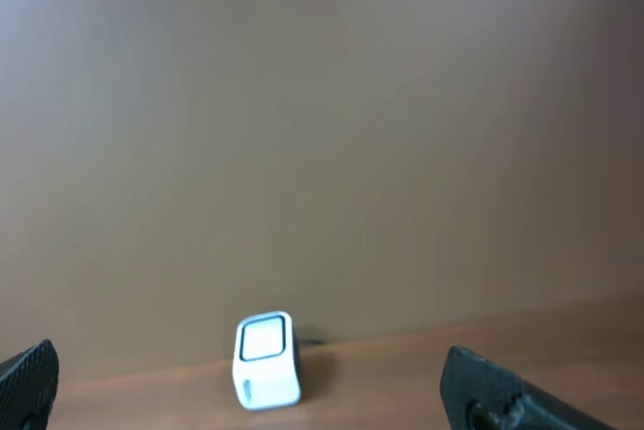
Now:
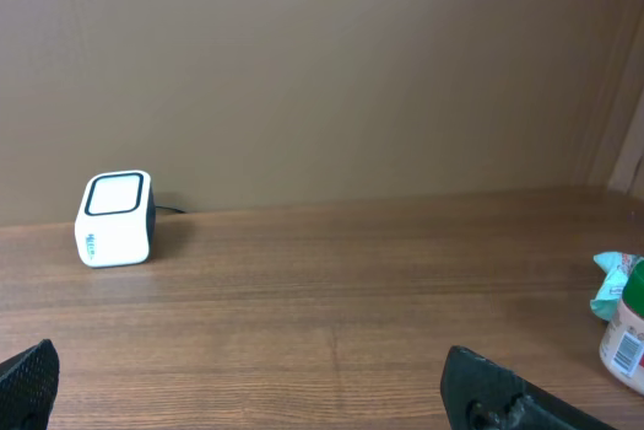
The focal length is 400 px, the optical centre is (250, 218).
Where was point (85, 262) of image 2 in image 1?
[244, 405]
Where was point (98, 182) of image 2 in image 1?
[247, 327]
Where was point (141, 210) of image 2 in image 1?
[288, 353]
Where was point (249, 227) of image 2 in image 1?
[392, 357]
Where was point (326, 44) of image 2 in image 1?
[436, 175]
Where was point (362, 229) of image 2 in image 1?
[518, 352]
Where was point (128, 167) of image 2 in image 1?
[271, 308]
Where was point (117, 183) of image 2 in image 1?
[263, 327]
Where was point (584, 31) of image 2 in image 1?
out of view
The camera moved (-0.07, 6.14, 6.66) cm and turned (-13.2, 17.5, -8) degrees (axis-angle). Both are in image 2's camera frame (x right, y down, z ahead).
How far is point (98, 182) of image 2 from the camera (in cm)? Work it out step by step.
Match in image 1: (247, 327)
Lens distortion: small
With the camera's turn undone = (247, 327) rotated by (13.2, -17.5, 8) degrees = (113, 225)
Parallax in y = 225 − 182 = 43 px
Pixels from centre = 225 − 218 = 7 px
Depth = (focal length × move down − pixels from centre × move ahead) ÷ parallax = (400 × 6.14 − 7 × 6.66) ÷ 43 = (2456 − 46.62) ÷ 43 = 2409.38 ÷ 43 = 56.0 cm
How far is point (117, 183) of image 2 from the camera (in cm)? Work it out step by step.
Match in image 1: (263, 327)
Lens distortion: small
With the camera's turn undone = (263, 327) rotated by (13.2, -17.5, 8) degrees = (130, 226)
Parallax in y = 226 − 183 = 43 px
Pixels from centre = 226 − 218 = 8 px
Depth = (focal length × move down − pixels from centre × move ahead) ÷ parallax = (400 × 6.14 − 8 × 6.66) ÷ 43 = (2456 − 53.28) ÷ 43 = 2402.72 ÷ 43 = 55.9 cm
